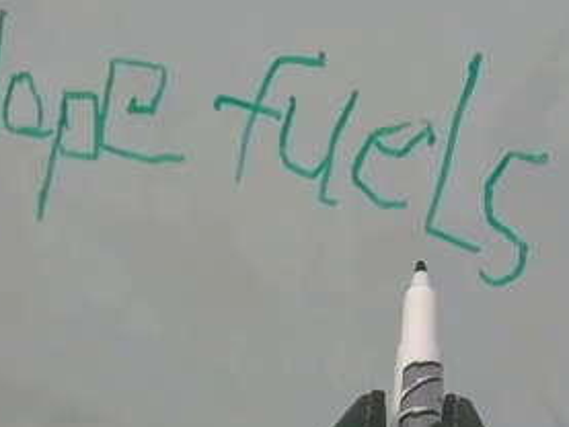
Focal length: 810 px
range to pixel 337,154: 0.273 m
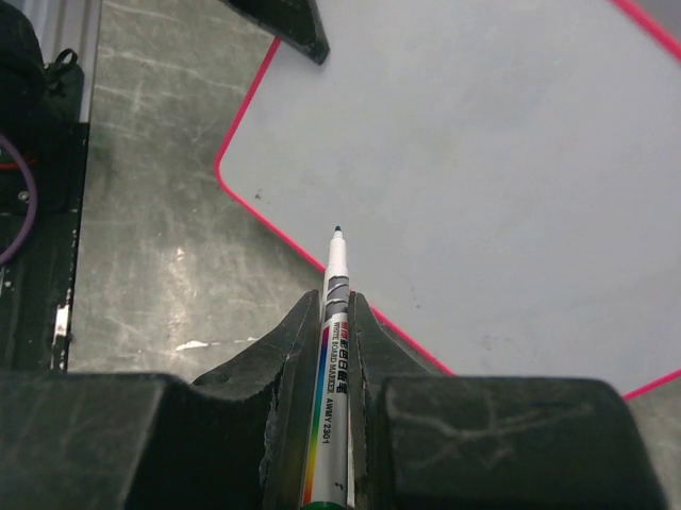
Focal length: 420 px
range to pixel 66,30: 0.528 m
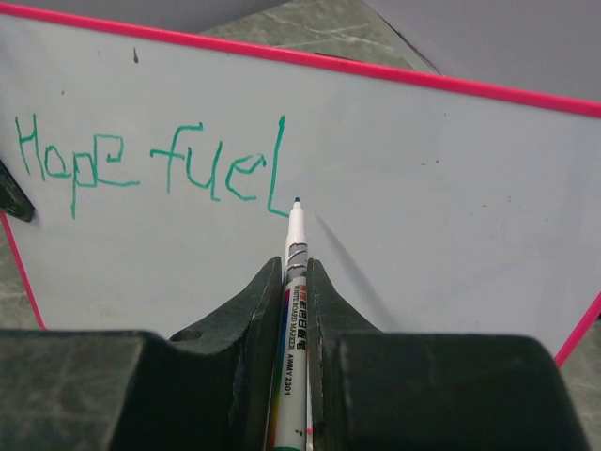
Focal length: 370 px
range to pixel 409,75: 0.179 m
